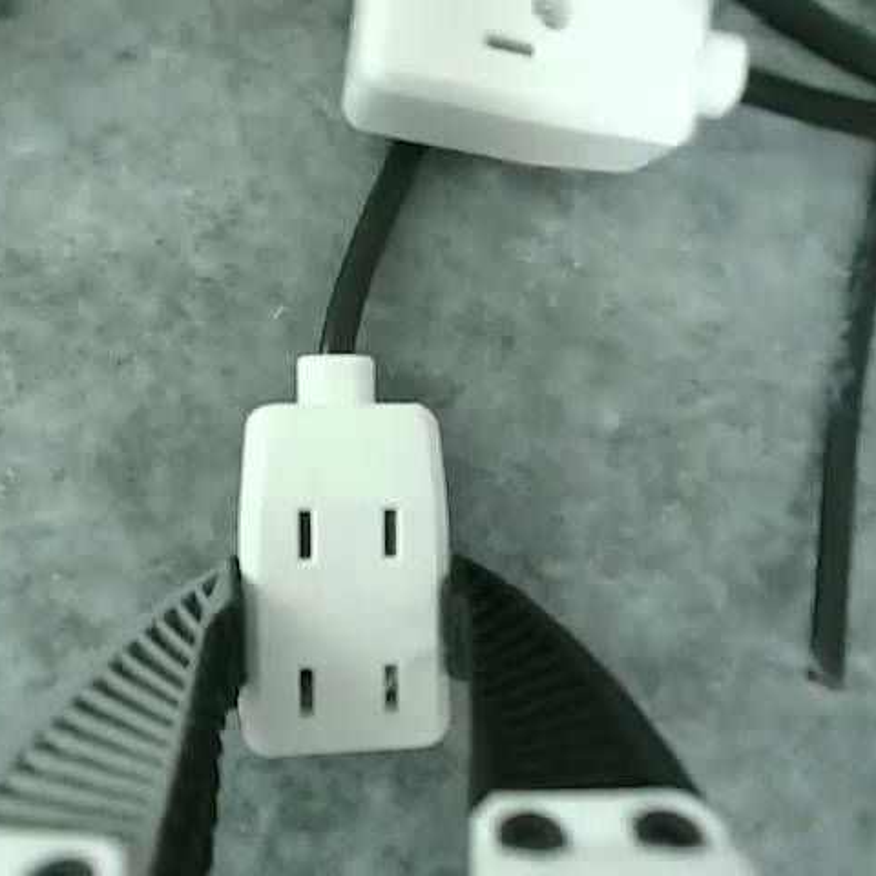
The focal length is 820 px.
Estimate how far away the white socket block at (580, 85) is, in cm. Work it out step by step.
Real size ≈ 6.0 cm
Endpoints: (345, 85), (743, 85)
Size in pixels = 743 - 345 = 398 px
Distance from the camera = focal length * real size / size in pixels = 820 * 6.0 / 398 = 12.4 cm
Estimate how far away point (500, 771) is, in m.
0.082
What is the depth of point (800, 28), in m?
0.144
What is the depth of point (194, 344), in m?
0.134
